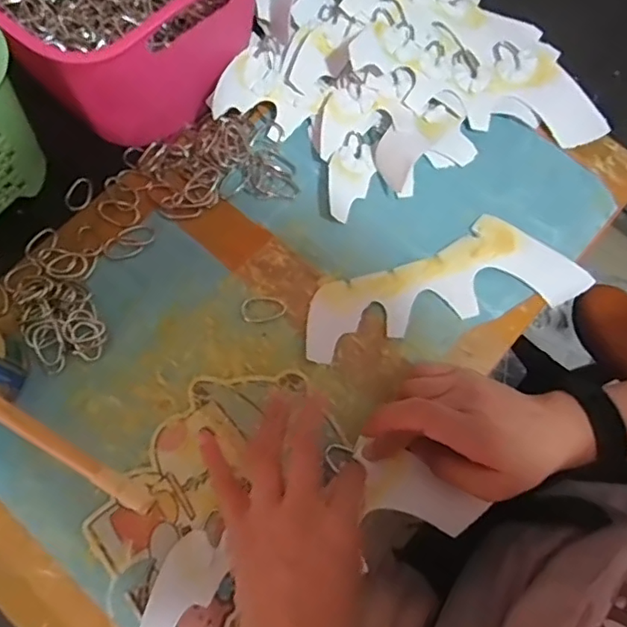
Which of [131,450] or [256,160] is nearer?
[131,450]

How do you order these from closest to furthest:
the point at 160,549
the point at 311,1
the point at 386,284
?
the point at 160,549 < the point at 386,284 < the point at 311,1

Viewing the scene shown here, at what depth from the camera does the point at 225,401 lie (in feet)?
1.31

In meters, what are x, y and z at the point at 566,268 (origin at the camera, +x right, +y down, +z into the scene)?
(0.200, -0.036, 0.441)

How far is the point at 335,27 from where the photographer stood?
468 mm

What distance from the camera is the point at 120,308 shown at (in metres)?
0.41

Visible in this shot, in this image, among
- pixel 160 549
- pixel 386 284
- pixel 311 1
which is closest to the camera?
pixel 160 549

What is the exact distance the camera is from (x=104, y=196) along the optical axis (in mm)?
443

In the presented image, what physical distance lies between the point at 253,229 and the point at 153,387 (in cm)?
14.5

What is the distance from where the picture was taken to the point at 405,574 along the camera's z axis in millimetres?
528

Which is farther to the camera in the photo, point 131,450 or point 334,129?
point 334,129

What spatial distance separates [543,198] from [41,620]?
19.11 inches

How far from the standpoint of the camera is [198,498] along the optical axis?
0.38 m

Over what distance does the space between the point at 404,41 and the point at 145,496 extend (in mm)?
402

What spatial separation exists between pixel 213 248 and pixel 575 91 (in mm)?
334

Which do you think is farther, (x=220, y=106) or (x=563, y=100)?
(x=563, y=100)

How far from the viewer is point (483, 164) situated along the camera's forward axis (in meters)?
0.48

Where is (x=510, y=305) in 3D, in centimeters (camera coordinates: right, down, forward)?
(15.4, -0.6, 43.8)

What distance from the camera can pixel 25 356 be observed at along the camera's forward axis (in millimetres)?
397

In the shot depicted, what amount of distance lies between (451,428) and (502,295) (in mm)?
148

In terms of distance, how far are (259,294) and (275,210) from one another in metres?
0.07

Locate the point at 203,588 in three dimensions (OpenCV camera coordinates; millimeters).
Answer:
(-69, 173, 350)

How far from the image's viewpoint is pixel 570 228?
1.511 ft
